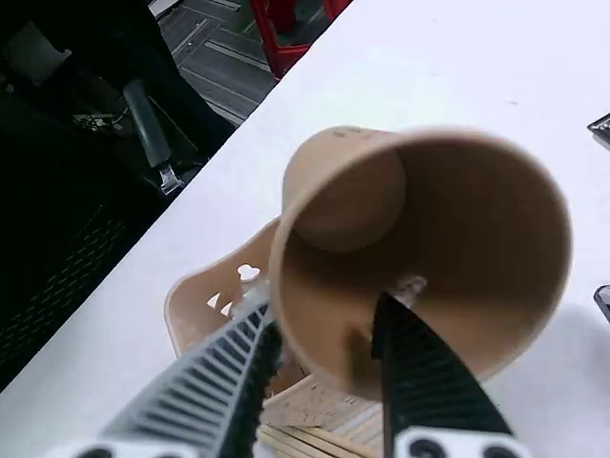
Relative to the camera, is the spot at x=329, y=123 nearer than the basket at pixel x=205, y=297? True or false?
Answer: false
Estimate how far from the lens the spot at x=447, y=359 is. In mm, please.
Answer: 102
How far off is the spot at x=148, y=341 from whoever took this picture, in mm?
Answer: 391
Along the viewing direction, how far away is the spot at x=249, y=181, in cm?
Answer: 43.4
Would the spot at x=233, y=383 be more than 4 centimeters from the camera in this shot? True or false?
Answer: true
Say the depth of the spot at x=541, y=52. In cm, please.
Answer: 39.5
